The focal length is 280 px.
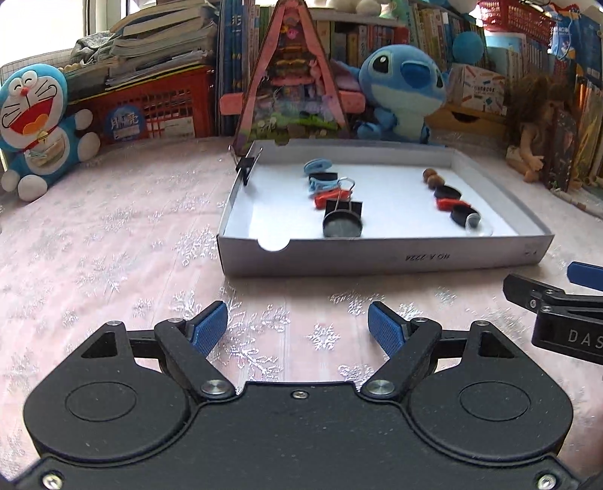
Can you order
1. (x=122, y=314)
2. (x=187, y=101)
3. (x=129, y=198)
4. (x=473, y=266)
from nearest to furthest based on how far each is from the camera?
(x=122, y=314) < (x=473, y=266) < (x=129, y=198) < (x=187, y=101)

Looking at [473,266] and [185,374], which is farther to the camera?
[473,266]

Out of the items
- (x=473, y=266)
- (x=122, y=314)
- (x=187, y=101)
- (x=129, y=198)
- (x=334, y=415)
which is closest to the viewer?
(x=334, y=415)

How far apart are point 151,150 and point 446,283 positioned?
1.580 ft

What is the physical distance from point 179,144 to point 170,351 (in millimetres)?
455

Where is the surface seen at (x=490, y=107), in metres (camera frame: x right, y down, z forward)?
(0.414, -0.284, 0.460)

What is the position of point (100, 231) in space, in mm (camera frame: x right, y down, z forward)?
(-208, -6, 240)

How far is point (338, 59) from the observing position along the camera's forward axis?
46.6cm

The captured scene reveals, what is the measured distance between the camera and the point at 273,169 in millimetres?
350

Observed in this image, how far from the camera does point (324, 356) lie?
149mm

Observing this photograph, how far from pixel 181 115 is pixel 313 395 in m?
0.521

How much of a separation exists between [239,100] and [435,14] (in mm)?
462

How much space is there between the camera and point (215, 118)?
18.38 inches

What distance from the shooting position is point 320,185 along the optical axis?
285 mm

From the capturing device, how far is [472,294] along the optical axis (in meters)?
0.181

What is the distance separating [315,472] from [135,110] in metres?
0.586

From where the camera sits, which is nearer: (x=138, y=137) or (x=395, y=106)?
(x=395, y=106)

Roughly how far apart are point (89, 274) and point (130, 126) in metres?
0.395

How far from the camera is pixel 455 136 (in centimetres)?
47.5

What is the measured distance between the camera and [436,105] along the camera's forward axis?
1.241 feet

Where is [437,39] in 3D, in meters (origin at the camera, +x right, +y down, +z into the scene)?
(0.294, -0.423, 0.436)

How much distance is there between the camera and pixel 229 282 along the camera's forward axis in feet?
0.630

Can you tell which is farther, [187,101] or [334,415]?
[187,101]
